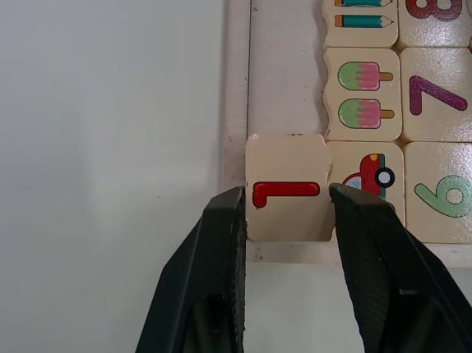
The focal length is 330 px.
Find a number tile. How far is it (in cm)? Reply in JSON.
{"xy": [443, 172], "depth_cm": 11.3}
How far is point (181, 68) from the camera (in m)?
0.12
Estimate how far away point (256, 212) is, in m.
0.10
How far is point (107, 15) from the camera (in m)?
0.13
